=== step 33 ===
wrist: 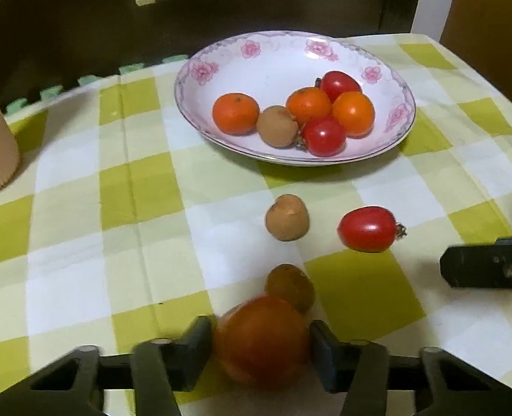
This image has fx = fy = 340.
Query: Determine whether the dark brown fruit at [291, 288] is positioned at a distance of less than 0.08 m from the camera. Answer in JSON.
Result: {"value": false}
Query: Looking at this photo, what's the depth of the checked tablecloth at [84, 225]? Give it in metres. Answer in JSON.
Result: {"value_m": 0.199}
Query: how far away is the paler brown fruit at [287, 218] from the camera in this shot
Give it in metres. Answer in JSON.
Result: {"value_m": 0.183}
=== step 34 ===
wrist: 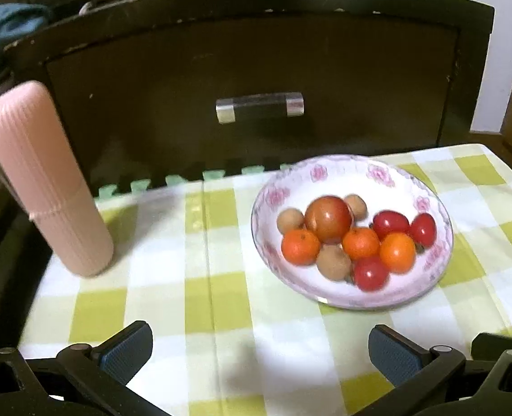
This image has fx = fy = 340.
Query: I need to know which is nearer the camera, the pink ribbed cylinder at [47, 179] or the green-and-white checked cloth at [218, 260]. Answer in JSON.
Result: {"value": "pink ribbed cylinder"}
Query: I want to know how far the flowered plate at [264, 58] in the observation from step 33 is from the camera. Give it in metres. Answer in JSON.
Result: {"value_m": 0.295}
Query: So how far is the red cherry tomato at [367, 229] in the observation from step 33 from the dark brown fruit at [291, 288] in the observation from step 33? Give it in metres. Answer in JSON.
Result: {"value_m": 0.057}
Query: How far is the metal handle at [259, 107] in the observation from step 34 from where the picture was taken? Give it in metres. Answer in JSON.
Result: {"value_m": 0.337}
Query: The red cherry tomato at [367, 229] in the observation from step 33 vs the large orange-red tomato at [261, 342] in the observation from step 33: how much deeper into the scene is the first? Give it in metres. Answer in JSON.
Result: {"value_m": 0.060}
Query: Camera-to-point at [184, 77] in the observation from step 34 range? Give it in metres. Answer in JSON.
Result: {"value_m": 0.325}
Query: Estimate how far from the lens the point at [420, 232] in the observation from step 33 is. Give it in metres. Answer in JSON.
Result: {"value_m": 0.201}
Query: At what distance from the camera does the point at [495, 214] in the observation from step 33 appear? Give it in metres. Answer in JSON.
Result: {"value_m": 0.210}
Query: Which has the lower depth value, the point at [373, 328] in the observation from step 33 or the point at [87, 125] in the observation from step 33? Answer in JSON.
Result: {"value": "point at [373, 328] in the observation from step 33"}
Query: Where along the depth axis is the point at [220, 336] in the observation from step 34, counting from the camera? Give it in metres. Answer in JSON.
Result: {"value_m": 0.249}
